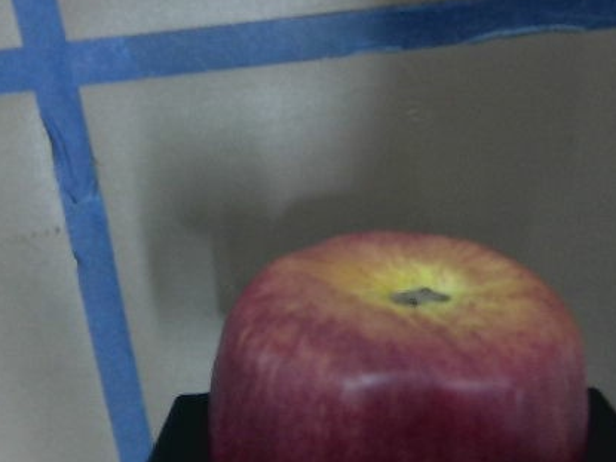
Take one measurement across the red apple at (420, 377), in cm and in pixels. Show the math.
Physical size: about 7.1 cm
Endpoints: (213, 377), (585, 377)
Size in pixels = 585 - 213 = 372 px
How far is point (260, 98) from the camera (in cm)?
15.7
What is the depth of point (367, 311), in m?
0.125
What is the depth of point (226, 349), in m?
0.129
